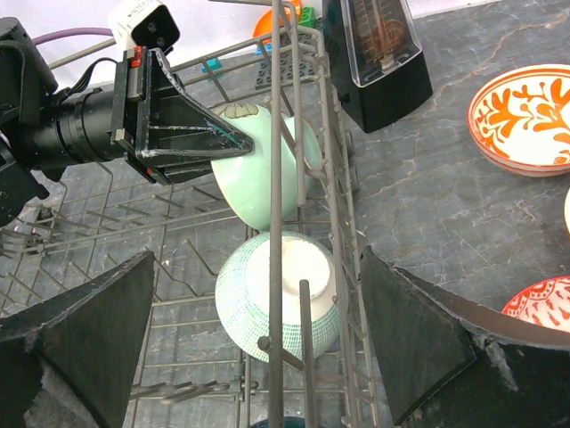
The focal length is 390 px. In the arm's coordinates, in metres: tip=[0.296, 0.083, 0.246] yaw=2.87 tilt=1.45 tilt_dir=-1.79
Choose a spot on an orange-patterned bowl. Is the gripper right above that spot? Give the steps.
Orange-patterned bowl: pixel (549, 111)
Spot straight below the gripper: (358, 366)
Offset right in the picture ≈ 0.212 m
Offset up in the picture ≈ 0.209 m
Picture right, in the arm's axes = (cos(yaw), sin(yaw)) = (cos(2.87), sin(2.87)) = (-0.963, 0.268)
Picture up, in the arm's axes = (-sin(yaw), cos(yaw)) = (-0.268, -0.963)
Move = offset right × picture right + offset up × picture up = 0.212 × (-0.963, 0.268) + 0.209 × (-0.268, -0.963) = (-0.260, -0.144) m
Target = tip + move = (0.296, 0.083) + (-0.260, -0.144) = (0.036, -0.061) m
Length of the move = √((-0.260)² + (-0.144)²) = 0.297 m
Lined up (within 0.02 m)? 0.297 ≥ 0.02, so no
